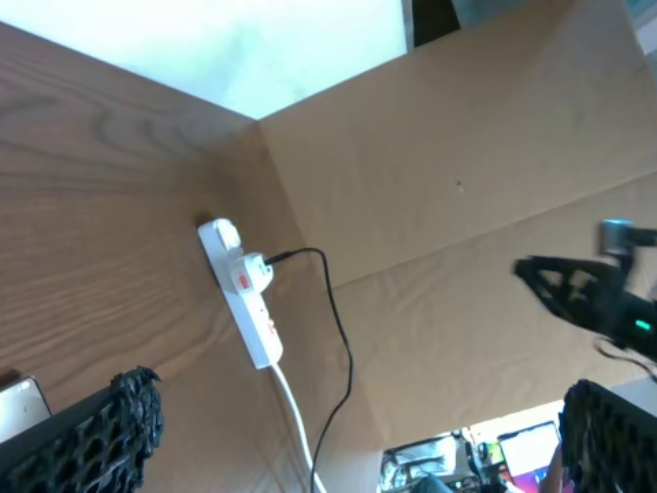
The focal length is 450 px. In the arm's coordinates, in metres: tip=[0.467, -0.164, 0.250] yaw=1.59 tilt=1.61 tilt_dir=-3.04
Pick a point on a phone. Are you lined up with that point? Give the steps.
Phone: pixel (6, 412)
Spot straight below the gripper: left of the image
Error right in the image: about 0.025 m
Error up in the image: about 0.135 m
Image right, in the arm's axes = (cos(yaw), sin(yaw)) = (cos(1.59), sin(1.59)) = (-0.019, 1.000)
Image up, in the arm's axes = (-sin(yaw), cos(yaw)) = (-1.000, -0.019)
Move = error right * image right + error up * image up = 0.025 * (-0.019, 1.000) + 0.135 * (-1.000, -0.019) = (-0.135, 0.022) m
New position = tip + move = (0.467, -0.164) + (-0.135, 0.022) = (0.332, -0.142) m
Length of the move = sqrt((-0.135)^2 + 0.022^2) = 0.137 m
Lined up (within 0.02 m)? 0.137 >= 0.02, so no
